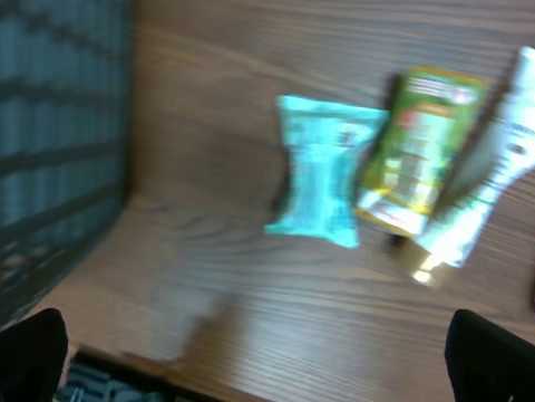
Lining my fingers up with the teal packet seen at (331,130) takes a sideways move of 7.1 cm right.
Lining my fingers up with the green packet seen at (440,94) takes a sideways move of 14.6 cm right.
Along where the gripper points, the separation between its tips and the green packet seen at (440,94) is 21.3 cm.
Per the wrist feed, pointing the jaws at the green packet seen at (440,94) needs a move up.
Projected onto the approach axis, the distance from the fingertips to the teal packet seen at (331,130) comes to 23.8 cm.
